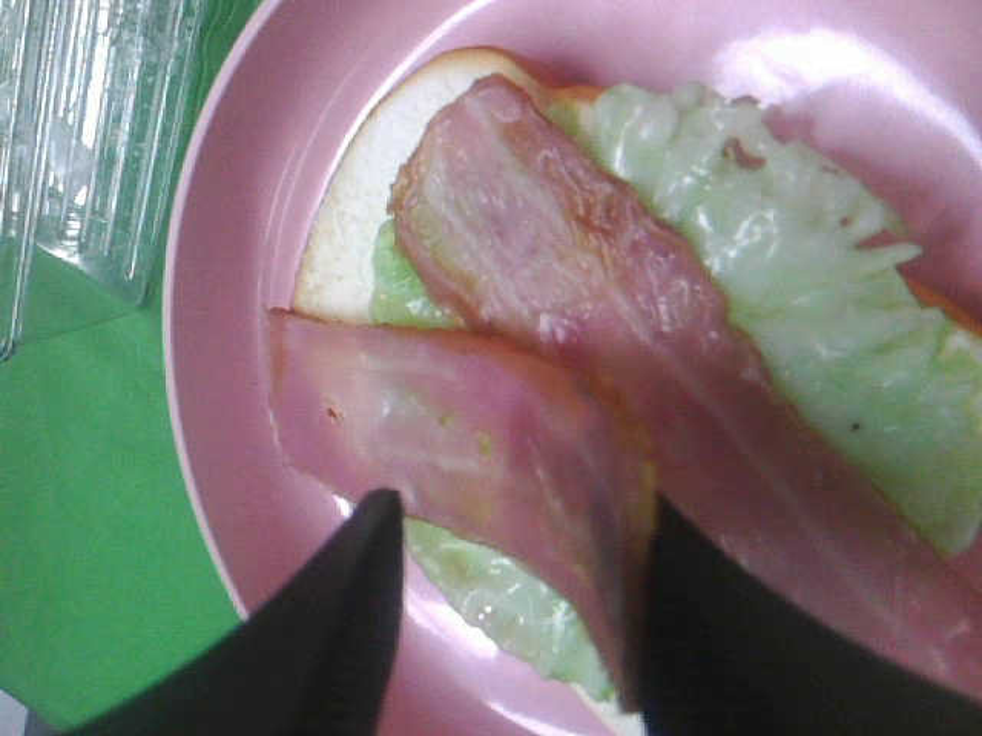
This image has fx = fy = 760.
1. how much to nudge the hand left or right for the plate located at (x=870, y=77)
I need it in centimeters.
Right: 6.2 centimeters.
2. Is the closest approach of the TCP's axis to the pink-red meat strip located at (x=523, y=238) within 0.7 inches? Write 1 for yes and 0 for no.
0
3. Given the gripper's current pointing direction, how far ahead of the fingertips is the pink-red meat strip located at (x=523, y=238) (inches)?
1.7 inches.
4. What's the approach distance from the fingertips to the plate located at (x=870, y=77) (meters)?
0.046 meters.
